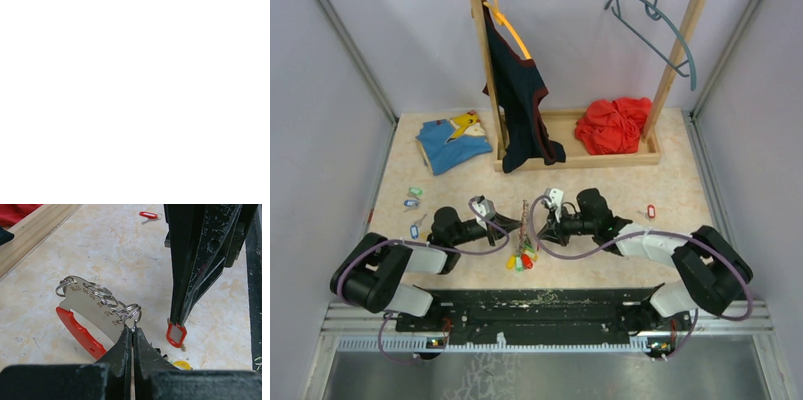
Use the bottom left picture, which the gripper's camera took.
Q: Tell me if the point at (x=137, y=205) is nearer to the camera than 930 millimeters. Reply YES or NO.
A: YES
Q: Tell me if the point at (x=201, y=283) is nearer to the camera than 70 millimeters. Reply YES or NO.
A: NO
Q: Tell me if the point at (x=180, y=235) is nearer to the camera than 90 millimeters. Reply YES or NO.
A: NO
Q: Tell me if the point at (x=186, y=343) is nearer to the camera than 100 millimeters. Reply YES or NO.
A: NO
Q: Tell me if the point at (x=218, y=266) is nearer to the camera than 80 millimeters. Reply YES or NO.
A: NO
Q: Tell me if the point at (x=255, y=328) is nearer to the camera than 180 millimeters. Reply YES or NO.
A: NO
